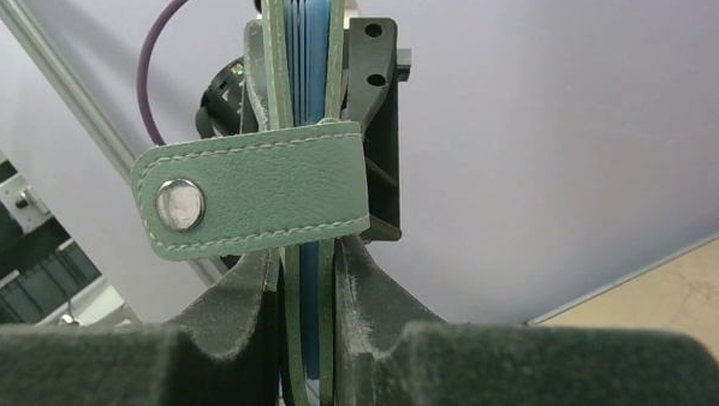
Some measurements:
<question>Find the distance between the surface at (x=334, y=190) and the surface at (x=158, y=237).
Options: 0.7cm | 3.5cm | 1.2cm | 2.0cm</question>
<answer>3.5cm</answer>
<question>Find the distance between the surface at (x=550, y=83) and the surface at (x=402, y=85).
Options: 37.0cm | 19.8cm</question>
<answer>19.8cm</answer>
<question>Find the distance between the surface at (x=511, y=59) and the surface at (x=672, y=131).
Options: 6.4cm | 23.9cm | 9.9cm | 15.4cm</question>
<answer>23.9cm</answer>
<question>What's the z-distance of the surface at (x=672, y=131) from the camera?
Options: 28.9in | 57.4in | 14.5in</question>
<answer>28.9in</answer>
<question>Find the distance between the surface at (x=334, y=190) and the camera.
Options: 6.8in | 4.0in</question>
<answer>4.0in</answer>
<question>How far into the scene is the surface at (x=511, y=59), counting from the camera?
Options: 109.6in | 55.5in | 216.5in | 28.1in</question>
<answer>28.1in</answer>
